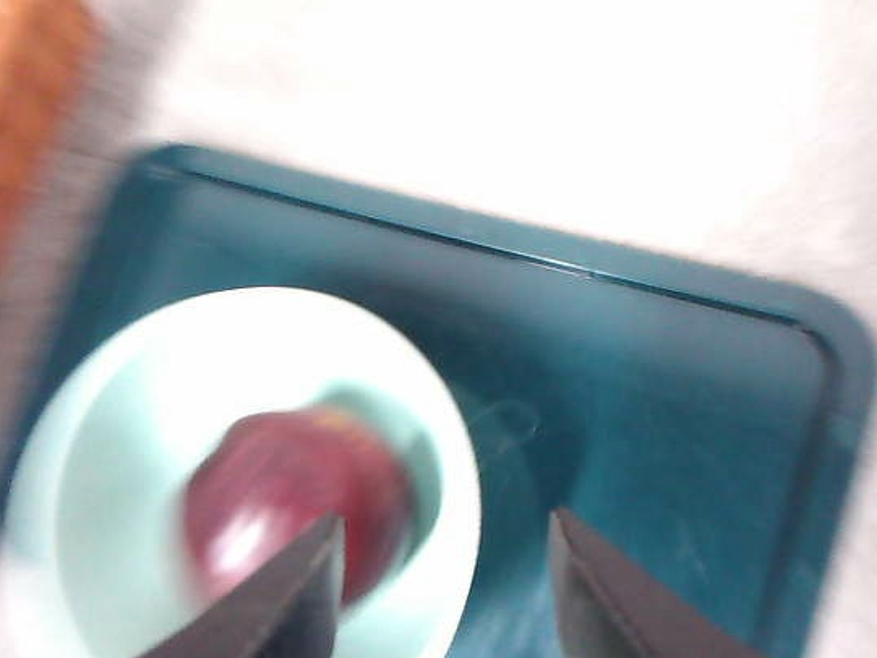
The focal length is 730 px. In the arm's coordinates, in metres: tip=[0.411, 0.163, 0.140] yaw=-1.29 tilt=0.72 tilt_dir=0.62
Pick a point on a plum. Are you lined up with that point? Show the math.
Plum: at (290, 501)
Spot straight below the gripper: (539, 559)
Error right in the image ≈ -0.051 m
Error up in the image ≈ 0.012 m
Image right, in the arm's axes = (cos(yaw), sin(yaw)) = (cos(-1.29), sin(-1.29)) = (0.277, -0.961)
Image up, in the arm's axes = (-sin(yaw), cos(yaw)) = (0.961, 0.277)
Move = error right * image right + error up * image up = -0.051 * (0.277, -0.961) + 0.012 * (0.961, 0.277) = (-0.003, 0.052) m
Goal = tip + move = (0.411, 0.163) + (-0.003, 0.052) = (0.408, 0.215) m
Distance to move = sqrt((-0.003)^2 + 0.052^2) = 0.052 m
Lined up (within 0.02 m)? 0.052 >= 0.02, so no
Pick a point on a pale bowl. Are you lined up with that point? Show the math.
Pale bowl: at (107, 461)
Spot straight below the gripper: (539, 559)
Error right in the image ≈ -0.116 m
Error up in the image ≈ 0.025 m
Image right, in the arm's axes = (cos(yaw), sin(yaw)) = (cos(-1.29), sin(-1.29)) = (0.277, -0.961)
Image up, in the arm's axes = (-sin(yaw), cos(yaw)) = (0.961, 0.277)
Move = error right * image right + error up * image up = -0.116 * (0.277, -0.961) + 0.025 * (0.961, 0.277) = (-0.008, 0.118) m
Goal = tip + move = (0.411, 0.163) + (-0.008, 0.118) = (0.403, 0.281) m
Distance to move = sqrt((-0.008)^2 + 0.118^2) = 0.118 m
Lined up (within 0.02 m)? 0.118 >= 0.02, so no
